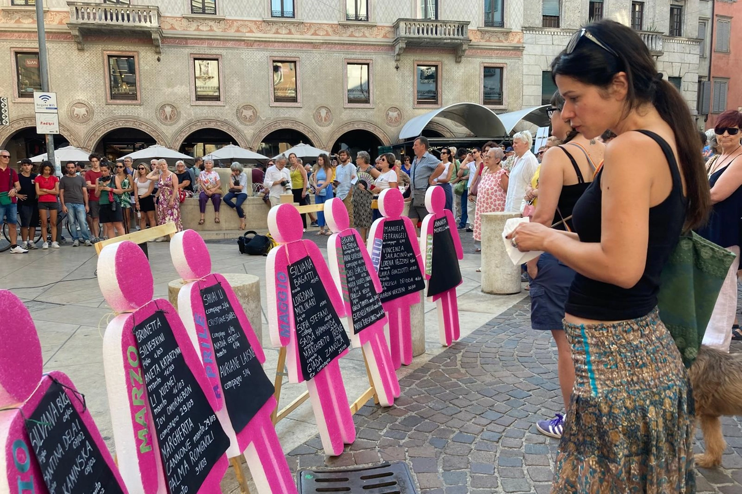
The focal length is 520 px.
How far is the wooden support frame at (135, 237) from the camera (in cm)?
216.2
